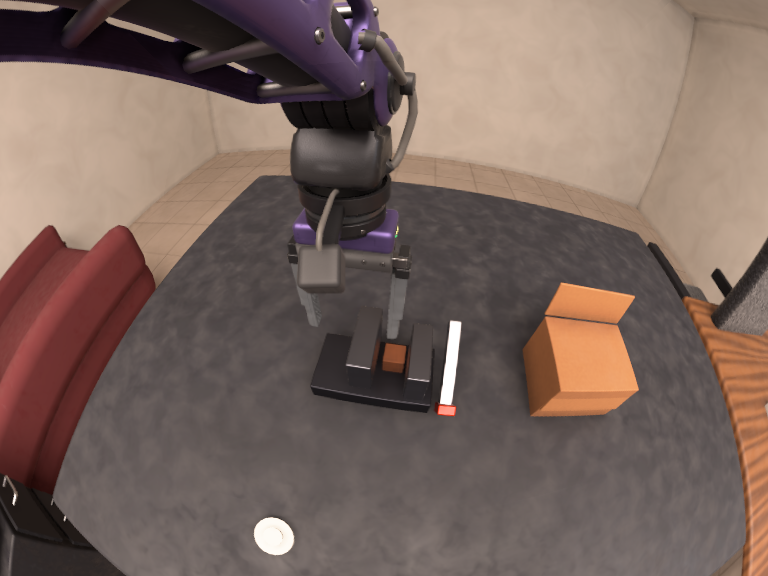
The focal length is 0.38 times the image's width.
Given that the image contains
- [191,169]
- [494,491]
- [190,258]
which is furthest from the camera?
[191,169]

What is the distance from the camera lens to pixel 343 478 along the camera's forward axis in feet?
0.984

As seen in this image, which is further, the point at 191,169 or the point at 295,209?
the point at 191,169

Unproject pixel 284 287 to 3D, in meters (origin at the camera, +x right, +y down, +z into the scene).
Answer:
(-0.186, -0.001, 0.519)

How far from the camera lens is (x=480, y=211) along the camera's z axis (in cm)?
73.8

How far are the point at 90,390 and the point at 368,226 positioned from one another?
151.2cm

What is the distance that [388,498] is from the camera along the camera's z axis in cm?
28.4

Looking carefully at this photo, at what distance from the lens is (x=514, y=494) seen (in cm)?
28.0

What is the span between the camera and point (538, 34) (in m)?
1.827

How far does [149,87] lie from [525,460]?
12.561 feet

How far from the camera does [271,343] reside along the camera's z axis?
17.05 inches

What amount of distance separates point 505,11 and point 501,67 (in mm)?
656

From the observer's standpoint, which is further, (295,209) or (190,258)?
(295,209)

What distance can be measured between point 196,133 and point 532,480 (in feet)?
13.888

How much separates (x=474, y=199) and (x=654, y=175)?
12.800 ft

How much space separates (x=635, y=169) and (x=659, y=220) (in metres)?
0.730

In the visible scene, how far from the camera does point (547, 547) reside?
0.719ft

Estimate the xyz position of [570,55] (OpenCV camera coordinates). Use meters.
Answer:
(1.961, -2.445, 1.879)

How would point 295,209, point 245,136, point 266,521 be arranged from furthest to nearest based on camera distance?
point 245,136 > point 295,209 > point 266,521

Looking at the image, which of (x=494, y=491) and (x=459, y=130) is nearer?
(x=494, y=491)

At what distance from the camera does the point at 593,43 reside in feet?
5.502

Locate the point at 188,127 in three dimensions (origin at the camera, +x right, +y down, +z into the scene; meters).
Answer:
(-2.410, -1.978, 2.606)

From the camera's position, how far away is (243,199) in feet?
2.481
